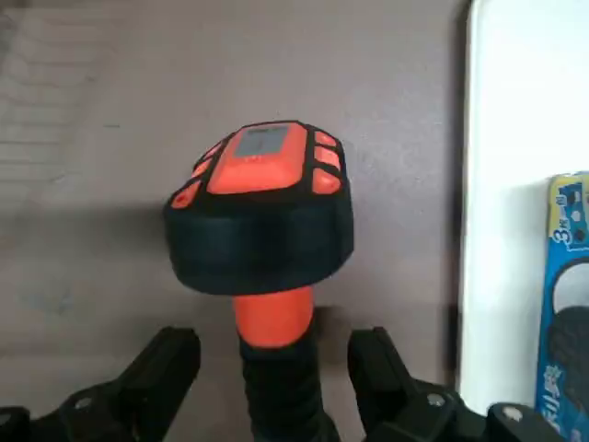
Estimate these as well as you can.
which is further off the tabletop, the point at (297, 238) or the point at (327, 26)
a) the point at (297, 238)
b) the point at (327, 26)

a)

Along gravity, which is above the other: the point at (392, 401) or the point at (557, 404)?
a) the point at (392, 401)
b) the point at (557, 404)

a)

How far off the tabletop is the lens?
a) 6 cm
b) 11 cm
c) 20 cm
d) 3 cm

c)

